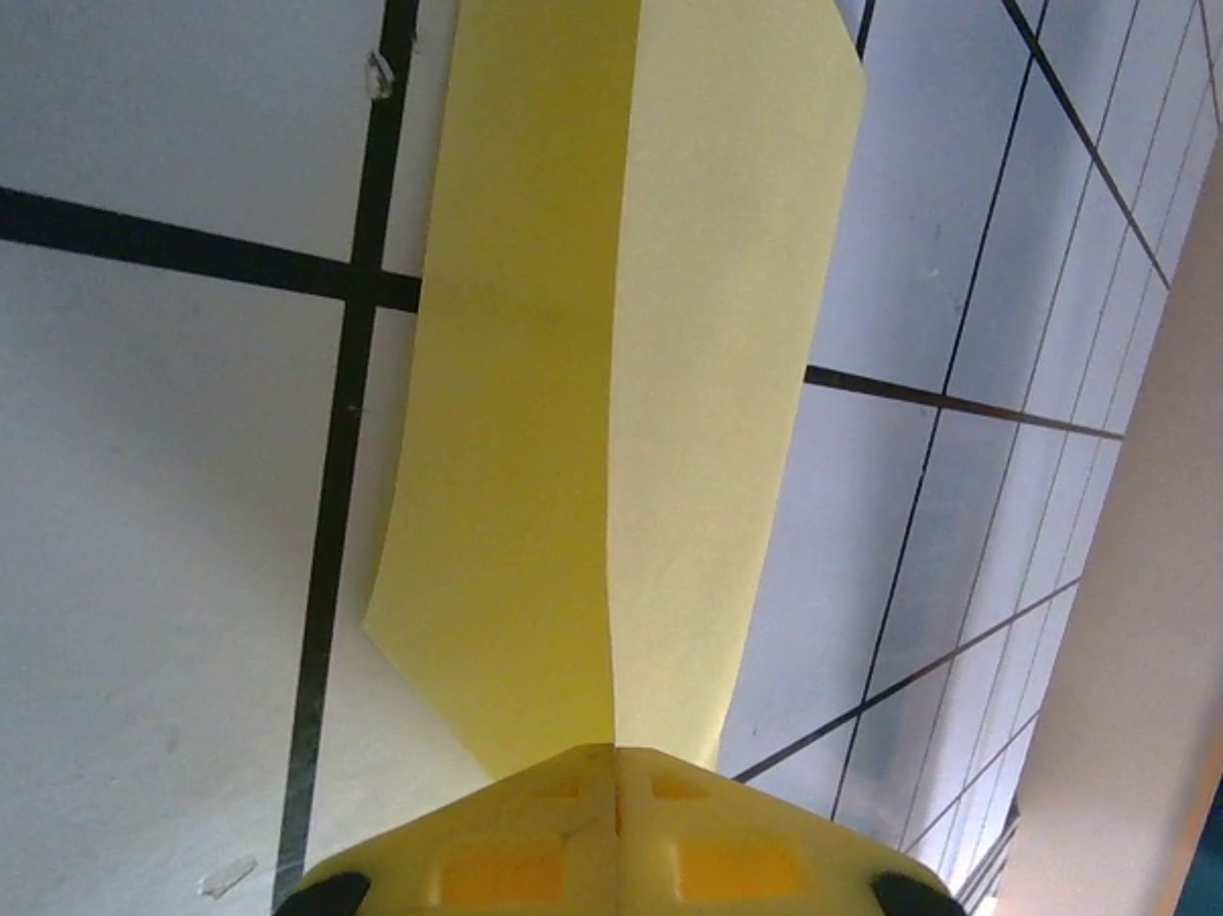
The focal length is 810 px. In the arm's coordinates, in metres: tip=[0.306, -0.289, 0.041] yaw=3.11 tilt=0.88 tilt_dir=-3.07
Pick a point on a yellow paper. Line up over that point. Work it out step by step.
Yellow paper: pixel (645, 157)
Where the gripper would land: (494, 719)
Error right in the picture ~ 0.030 m
Error up in the picture ~ 0.068 m
Picture right, in the arm's axes = (cos(yaw), sin(yaw)) = (cos(3.11), sin(3.11)) = (-1.000, 0.032)
Picture up, in the arm's axes = (-sin(yaw), cos(yaw)) = (-0.032, -1.000)
Move = error right * picture right + error up * picture up = 0.030 * (-1.000, 0.032) + 0.068 * (-0.032, -1.000) = (-0.032, -0.067) m
Target = tip + move = (0.306, -0.289) + (-0.032, -0.067) = (0.274, -0.356) m
Length of the move = sqrt((-0.032)**2 + (-0.067)**2) = 0.074 m
Lined up already (within 0.02 m)? 0.074 >= 0.02, so no
